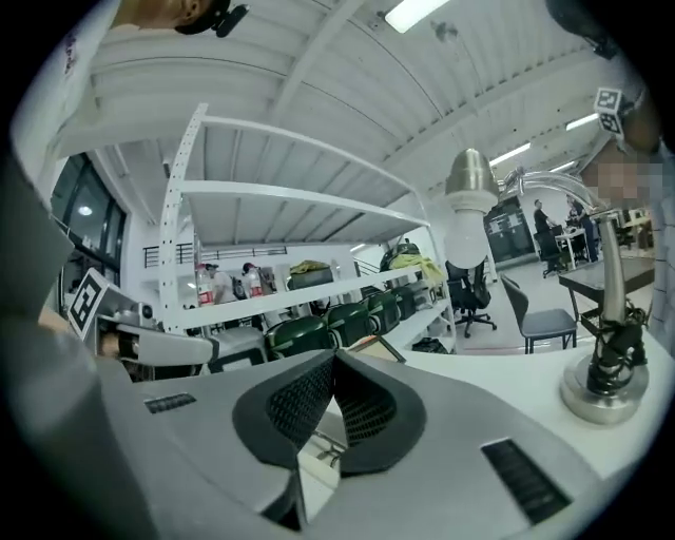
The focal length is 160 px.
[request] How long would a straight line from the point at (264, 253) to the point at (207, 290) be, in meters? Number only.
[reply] 5.381
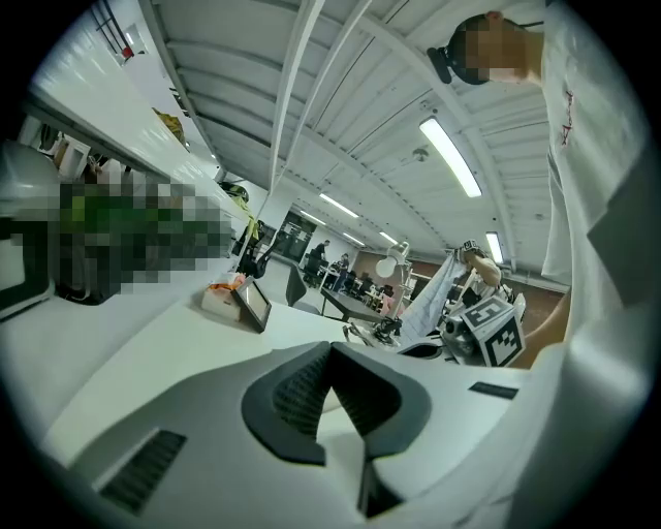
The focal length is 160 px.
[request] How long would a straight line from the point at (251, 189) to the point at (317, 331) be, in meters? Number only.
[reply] 4.973
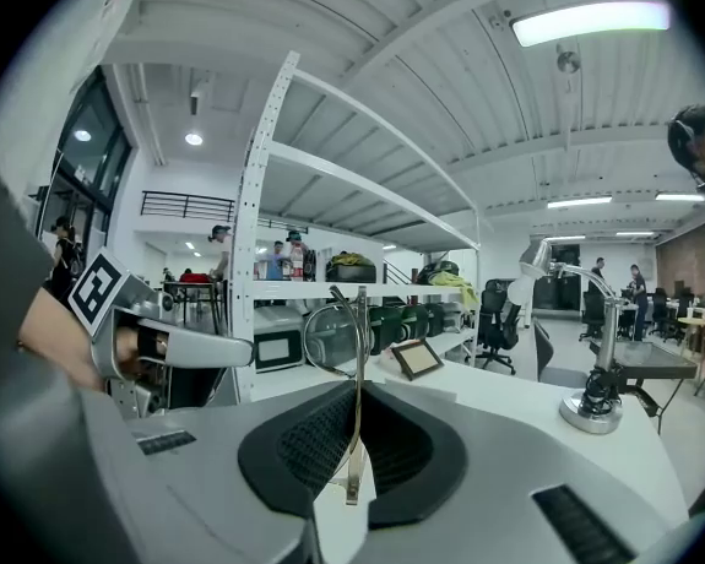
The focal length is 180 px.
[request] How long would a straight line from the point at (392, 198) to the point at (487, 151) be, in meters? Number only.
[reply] 2.432
